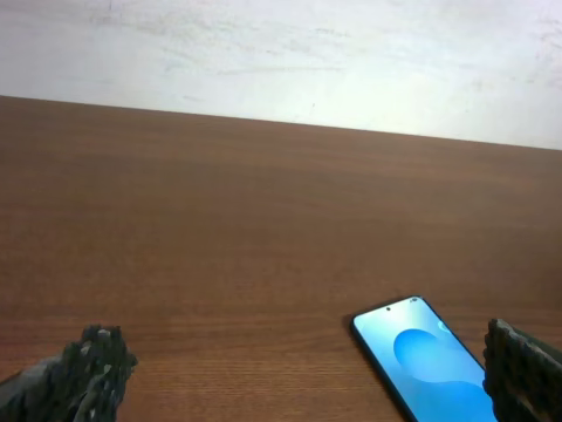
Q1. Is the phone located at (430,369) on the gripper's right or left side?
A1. right

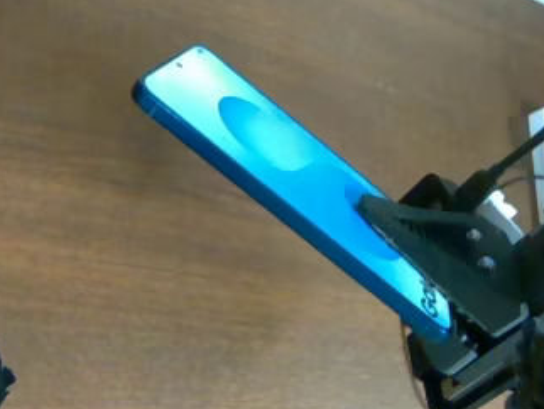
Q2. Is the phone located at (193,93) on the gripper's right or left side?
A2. left

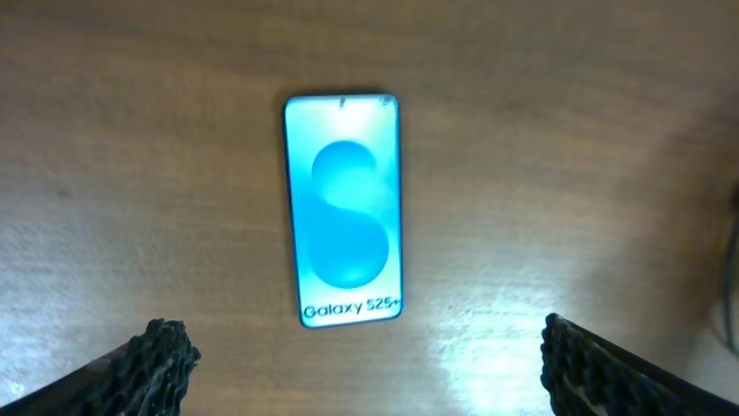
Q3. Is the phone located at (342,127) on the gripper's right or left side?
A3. left

